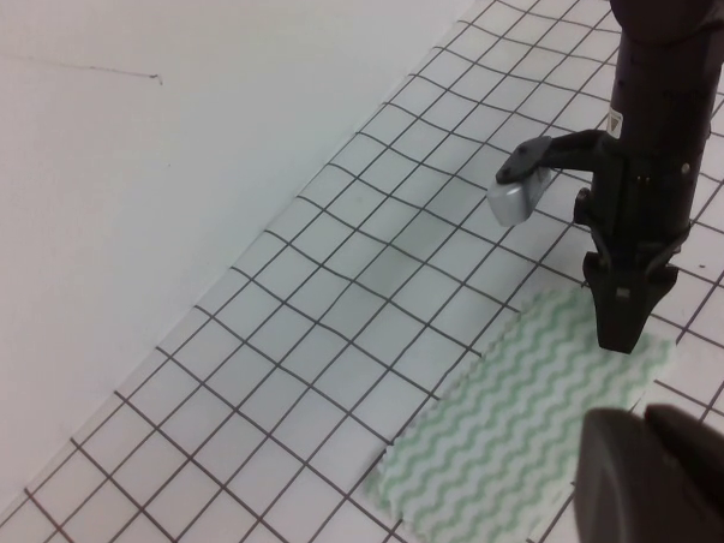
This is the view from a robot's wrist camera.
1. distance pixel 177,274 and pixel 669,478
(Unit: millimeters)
roughly 550 millimeters
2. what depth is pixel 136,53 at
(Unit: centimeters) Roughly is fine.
Estimated at 49 centimeters.
